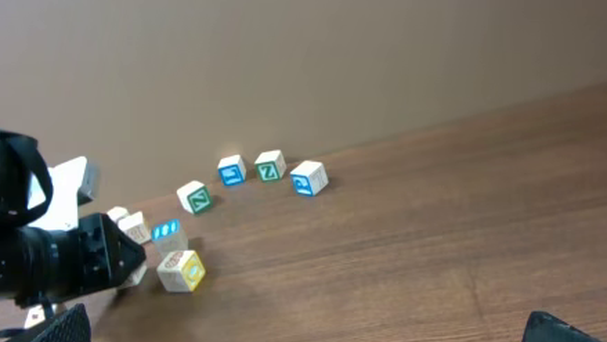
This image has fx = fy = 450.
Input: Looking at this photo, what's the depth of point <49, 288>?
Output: 370 mm.
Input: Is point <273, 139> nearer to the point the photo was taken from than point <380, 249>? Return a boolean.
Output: False
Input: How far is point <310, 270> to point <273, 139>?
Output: 266 mm.
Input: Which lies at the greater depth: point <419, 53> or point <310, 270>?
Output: Point <419, 53>.
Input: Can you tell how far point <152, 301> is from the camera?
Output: 445 mm.
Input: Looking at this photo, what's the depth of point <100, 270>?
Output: 397 mm.
